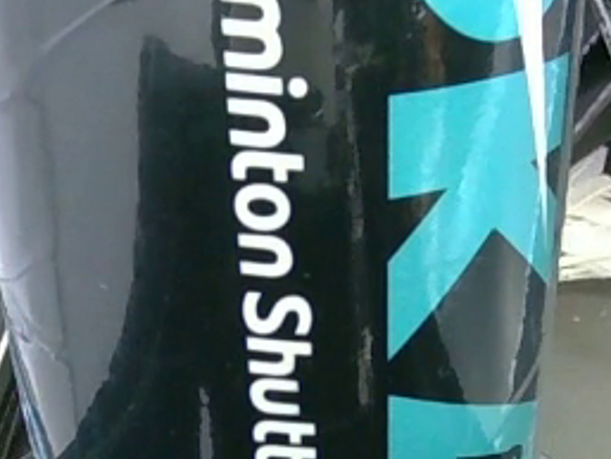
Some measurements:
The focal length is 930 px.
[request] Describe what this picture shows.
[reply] It is a close-up of a glossy black tube of badminton shuttlecocks, with white and turquoise lettering running down its side.
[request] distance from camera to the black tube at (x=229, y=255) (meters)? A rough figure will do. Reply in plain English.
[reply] It's roughly 0.08 m from the lens.
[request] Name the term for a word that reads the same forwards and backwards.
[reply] A palindrome
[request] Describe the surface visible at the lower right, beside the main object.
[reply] It is a plain, greyish-brown surface.
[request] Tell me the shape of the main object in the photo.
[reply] It looks like an upright cylinder.
